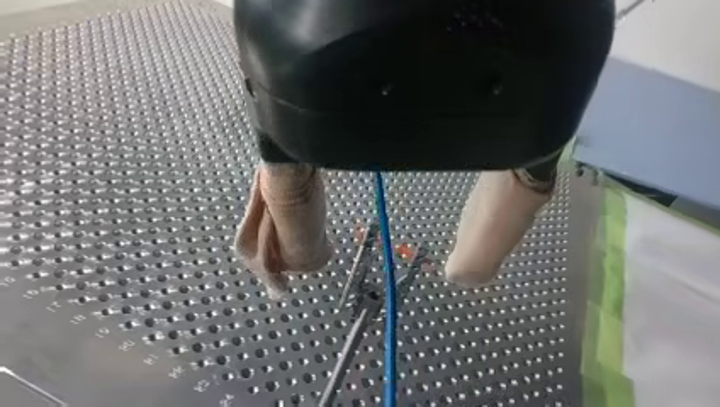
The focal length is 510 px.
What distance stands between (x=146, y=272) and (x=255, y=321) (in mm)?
95

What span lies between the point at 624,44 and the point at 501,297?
955mm

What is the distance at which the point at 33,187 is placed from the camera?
0.446m

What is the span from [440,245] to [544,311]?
124 mm

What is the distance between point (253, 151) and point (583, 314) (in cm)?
40.0

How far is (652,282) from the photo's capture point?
63.5 cm

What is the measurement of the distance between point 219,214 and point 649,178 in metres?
0.694

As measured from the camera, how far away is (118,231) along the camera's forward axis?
438mm

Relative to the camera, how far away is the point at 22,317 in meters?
0.350

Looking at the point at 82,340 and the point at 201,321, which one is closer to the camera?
the point at 82,340

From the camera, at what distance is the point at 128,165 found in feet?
1.666

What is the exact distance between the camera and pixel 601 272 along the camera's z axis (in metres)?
0.612

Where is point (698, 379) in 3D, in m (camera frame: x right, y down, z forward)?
(0.334, 0.161, 0.518)

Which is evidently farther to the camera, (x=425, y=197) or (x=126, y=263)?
(x=425, y=197)

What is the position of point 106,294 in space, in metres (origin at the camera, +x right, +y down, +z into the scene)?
(-0.193, 0.056, 0.385)

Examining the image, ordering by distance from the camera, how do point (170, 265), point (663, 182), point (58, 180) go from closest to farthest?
point (170, 265) → point (58, 180) → point (663, 182)

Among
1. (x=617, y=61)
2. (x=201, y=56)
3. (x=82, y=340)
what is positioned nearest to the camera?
(x=82, y=340)

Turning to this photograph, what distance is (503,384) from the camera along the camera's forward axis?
1.413ft

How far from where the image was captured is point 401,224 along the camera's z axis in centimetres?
56.6

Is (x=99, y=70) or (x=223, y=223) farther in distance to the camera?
(x=99, y=70)

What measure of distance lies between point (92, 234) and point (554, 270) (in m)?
0.468

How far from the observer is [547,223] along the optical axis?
666 mm

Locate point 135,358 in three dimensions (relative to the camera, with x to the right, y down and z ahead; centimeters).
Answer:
(-15.7, 9.5, 35.1)
